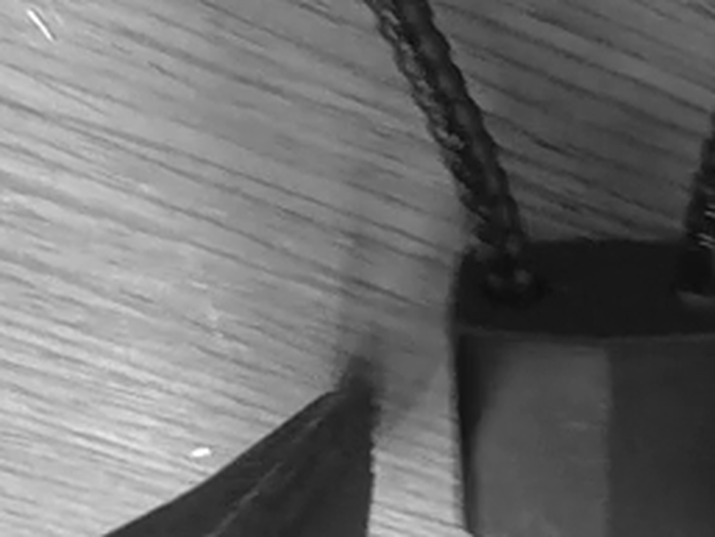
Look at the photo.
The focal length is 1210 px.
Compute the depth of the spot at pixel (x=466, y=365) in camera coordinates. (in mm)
130
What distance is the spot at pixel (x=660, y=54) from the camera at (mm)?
120
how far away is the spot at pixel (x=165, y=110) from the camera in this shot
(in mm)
132
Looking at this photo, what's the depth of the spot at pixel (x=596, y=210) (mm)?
131
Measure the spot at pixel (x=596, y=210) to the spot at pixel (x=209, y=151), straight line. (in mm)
42
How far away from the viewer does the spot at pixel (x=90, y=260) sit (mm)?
145
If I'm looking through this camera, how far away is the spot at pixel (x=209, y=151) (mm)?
134
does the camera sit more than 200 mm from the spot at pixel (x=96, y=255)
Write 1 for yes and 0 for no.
0
